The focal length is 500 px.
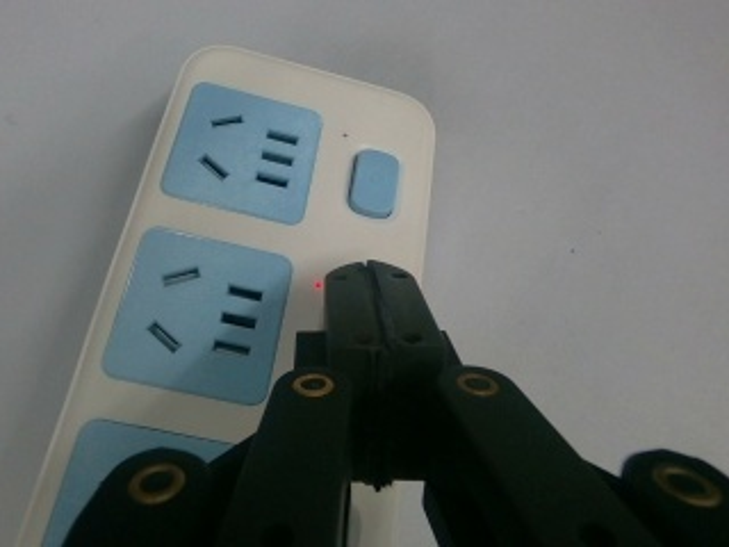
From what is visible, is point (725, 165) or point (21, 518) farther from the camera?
point (725, 165)

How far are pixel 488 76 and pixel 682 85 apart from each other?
0.291 ft

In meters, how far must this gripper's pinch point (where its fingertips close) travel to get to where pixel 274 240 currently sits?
0.025

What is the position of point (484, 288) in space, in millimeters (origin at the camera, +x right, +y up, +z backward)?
(37, -5, -160)

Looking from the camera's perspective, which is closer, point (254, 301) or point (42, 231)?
point (254, 301)

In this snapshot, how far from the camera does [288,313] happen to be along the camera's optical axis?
10.9 cm

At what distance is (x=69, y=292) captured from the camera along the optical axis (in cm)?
12.5

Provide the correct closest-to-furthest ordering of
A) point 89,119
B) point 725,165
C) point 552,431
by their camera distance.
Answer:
point 552,431
point 89,119
point 725,165

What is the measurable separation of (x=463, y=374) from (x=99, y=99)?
0.138 m

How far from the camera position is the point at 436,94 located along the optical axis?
0.595ft

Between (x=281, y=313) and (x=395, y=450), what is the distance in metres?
0.041

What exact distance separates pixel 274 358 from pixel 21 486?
69 millimetres

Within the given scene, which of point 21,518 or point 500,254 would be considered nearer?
point 21,518

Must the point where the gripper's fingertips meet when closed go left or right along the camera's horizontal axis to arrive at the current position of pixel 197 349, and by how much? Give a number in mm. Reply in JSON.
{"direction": "left", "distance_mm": 34}

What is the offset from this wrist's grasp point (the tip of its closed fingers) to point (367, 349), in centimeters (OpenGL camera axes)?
(0.1, -0.5, 3.5)

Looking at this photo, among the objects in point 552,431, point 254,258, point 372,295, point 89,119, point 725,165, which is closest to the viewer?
point 552,431

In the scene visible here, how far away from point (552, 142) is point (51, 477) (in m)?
0.184

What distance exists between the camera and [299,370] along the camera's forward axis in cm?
7.6

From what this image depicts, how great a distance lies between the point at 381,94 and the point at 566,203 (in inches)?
3.24

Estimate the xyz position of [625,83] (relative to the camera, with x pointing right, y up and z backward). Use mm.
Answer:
(105, 77, -209)

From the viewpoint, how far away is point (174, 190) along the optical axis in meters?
0.111

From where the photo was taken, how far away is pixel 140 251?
104 millimetres

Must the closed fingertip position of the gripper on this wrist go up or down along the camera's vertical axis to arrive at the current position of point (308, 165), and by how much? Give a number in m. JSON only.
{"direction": "up", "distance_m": 0.035}

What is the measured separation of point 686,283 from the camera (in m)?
0.182

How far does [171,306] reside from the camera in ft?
0.337

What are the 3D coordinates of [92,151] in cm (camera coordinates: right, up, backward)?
(-8.1, 3.6, -14.0)

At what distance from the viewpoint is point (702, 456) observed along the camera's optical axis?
0.160 metres
